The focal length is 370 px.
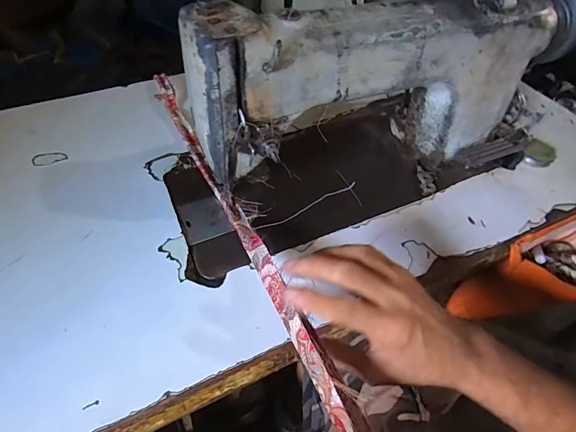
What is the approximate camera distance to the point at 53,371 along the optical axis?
1.119 ft

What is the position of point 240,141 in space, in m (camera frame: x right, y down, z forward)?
(-0.046, -0.071, 0.342)

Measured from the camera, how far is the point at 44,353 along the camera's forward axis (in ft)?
1.151

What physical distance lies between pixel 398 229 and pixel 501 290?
208mm

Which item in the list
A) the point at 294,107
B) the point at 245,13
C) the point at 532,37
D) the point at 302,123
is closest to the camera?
the point at 245,13

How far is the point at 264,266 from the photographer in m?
0.369

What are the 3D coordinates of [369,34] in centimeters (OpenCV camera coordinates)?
(7.4, -16.4, 32.3)

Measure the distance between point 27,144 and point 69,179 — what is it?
11.3cm

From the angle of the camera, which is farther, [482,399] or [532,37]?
[532,37]

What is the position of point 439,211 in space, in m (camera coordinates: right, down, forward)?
(0.196, -0.007, 0.477)

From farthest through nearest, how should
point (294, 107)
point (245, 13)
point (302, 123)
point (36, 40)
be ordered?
point (36, 40)
point (302, 123)
point (294, 107)
point (245, 13)

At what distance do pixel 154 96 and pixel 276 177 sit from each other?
0.905ft

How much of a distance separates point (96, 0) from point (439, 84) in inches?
85.11

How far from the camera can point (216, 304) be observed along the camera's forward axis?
0.385 meters

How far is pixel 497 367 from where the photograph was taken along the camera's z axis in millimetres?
304

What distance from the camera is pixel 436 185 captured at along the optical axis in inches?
20.04

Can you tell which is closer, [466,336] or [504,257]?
[466,336]

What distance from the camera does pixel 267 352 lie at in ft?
1.179

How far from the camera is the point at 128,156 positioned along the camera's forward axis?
519 mm

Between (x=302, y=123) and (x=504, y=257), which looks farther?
(x=302, y=123)

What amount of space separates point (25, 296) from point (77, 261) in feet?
0.188

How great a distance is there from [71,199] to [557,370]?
1.305 m

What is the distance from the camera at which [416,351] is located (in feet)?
0.948
